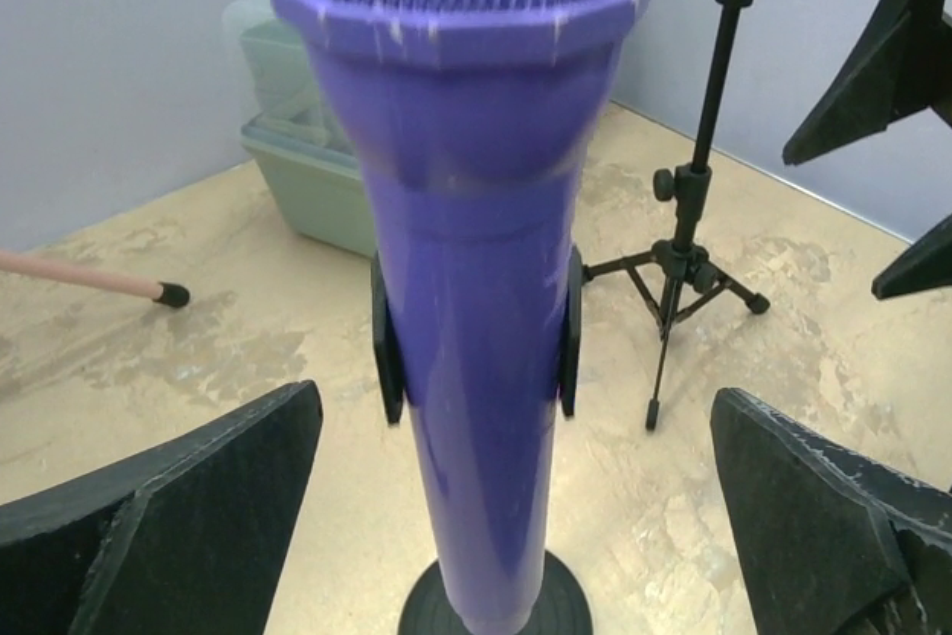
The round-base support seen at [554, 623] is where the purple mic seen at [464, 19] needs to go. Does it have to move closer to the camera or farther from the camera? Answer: farther
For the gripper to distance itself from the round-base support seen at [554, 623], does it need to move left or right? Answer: left
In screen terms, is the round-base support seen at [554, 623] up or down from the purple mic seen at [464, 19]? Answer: down
